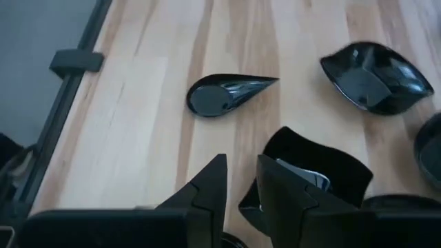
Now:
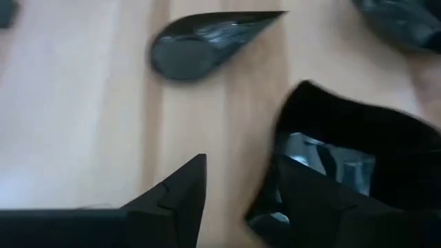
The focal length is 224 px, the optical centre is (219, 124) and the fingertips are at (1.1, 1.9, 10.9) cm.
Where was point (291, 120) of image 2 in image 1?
[275, 150]
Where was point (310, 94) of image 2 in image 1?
[288, 135]
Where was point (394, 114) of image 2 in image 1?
[338, 152]
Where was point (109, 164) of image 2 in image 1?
[156, 169]
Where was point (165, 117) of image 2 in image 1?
[194, 141]
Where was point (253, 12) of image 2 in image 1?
[259, 76]
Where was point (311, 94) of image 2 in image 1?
[288, 135]
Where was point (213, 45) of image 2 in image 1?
[230, 95]
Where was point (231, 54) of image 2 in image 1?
[241, 103]
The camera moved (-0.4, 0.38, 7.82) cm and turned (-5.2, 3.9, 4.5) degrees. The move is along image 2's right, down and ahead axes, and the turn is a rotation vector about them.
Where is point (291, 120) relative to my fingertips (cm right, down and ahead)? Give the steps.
In image 1: (275, 150)
Lens distortion: small
Without the rotation = (275, 150) rotated by (5.2, -3.9, -4.5) degrees = (260, 126)
Shift in x = 260 - 291 = -31 px
Pixels from centre = 260 - 219 = 41 px
Depth = (focal length * move right - pixels from centre * move ahead) / shift = (224 * (-0.4) - 41 * 7.82) / (-31) = (-89.6 - 320.62) / (-31) = -410.22 / (-31) = 13.2 cm
Right of the camera = (x - centre x) * depth / focal length = (291 - 219) * 13.2 / 224 = 4.2 cm
Down from the camera = (y - centre y) * depth / focal length = (120 - 124) * 13.2 / 224 = -0.2 cm
Offset = (right, down, depth) - fingertips = (4.2, -0.2, 13.2) - (1.1, 1.9, 10.9) = (3.1, -2.1, 2.3) cm
Is that point where the fingertips would close? no
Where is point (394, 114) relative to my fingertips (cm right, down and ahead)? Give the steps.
In image 1: (338, 152)
Lens distortion: small
Without the rotation = (338, 152) rotated by (5.2, -3.9, -4.5) degrees = (320, 123)
Shift in x = 320 - 394 = -74 px
Pixels from centre = 320 - 219 = 101 px
Depth = (focal length * move right - pixels from centre * move ahead) / shift = (224 * (-0.4) - 101 * 7.82) / (-74) = (-89.6 - 789.82) / (-74) = -879.42 / (-74) = 11.9 cm
Right of the camera = (x - centre x) * depth / focal length = (394 - 219) * 11.9 / 224 = 9.3 cm
Down from the camera = (y - centre y) * depth / focal length = (114 - 124) * 11.9 / 224 = -0.5 cm
Offset = (right, down, depth) - fingertips = (9.3, -0.5, 11.9) - (1.1, 1.9, 10.9) = (8.2, -2.4, 1.0) cm
Is that point where the fingertips would close? no
